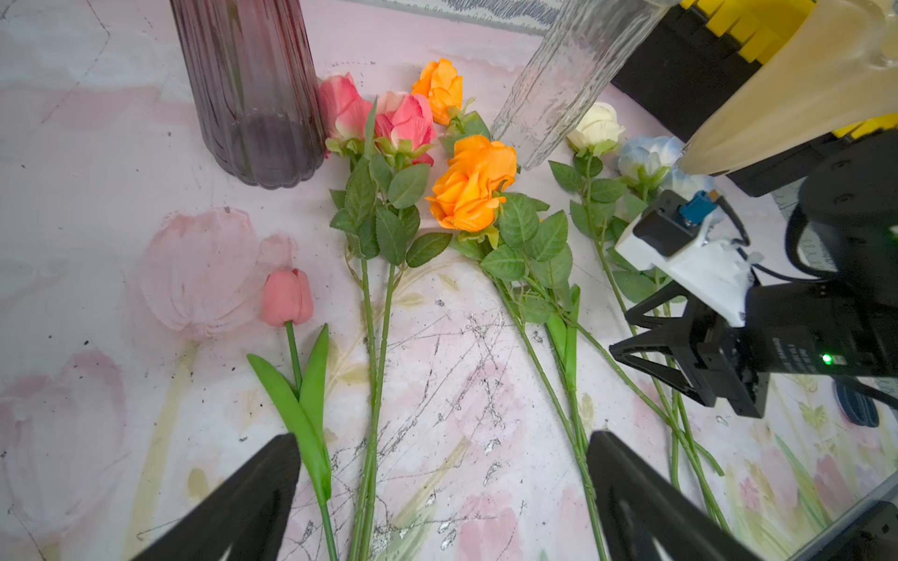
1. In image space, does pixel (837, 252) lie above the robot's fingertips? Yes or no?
yes
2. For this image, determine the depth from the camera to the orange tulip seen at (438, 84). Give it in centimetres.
34.4 cm
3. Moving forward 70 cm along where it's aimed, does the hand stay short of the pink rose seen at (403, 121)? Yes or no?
no
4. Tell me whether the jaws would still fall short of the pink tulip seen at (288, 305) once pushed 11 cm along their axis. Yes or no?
yes
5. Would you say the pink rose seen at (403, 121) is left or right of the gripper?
left
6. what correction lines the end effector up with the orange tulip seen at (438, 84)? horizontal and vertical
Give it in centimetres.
left: 0.5 cm and up: 10.4 cm
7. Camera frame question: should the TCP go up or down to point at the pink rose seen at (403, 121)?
up
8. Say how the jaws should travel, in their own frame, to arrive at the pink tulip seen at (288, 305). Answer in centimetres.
left: 11.7 cm, down: 4.0 cm and forward: 14.1 cm
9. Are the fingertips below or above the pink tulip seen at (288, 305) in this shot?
below
